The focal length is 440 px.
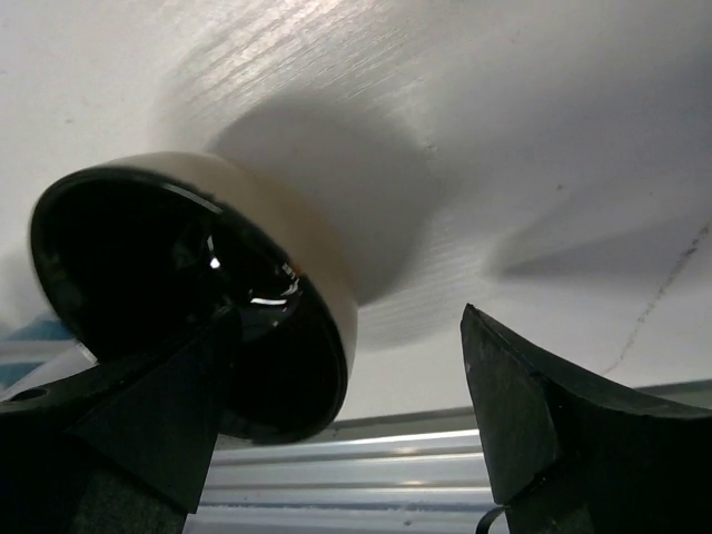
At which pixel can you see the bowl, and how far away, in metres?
[200,278], 0.188 metres

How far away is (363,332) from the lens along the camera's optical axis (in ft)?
0.66

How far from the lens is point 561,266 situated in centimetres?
15.1

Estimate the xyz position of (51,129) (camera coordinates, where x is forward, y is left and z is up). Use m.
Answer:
(0.192, 0.139, 0.060)

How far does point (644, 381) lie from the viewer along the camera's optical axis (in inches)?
6.58

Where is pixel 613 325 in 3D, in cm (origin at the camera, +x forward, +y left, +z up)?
(15.8, -9.0, -2.2)

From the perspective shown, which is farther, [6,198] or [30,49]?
[6,198]

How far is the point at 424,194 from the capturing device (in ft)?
0.50

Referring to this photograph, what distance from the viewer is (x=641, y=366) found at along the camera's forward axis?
0.16 m

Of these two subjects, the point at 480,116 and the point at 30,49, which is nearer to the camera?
the point at 480,116

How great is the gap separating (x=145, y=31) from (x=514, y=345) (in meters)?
0.16

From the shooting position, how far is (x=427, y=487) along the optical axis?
255 millimetres

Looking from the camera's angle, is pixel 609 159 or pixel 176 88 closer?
pixel 609 159

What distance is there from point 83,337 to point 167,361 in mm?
89

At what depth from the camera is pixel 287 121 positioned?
154 millimetres

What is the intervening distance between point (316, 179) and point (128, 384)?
101 millimetres

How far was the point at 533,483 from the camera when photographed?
0.09 meters

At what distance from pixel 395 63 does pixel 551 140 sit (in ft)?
0.17
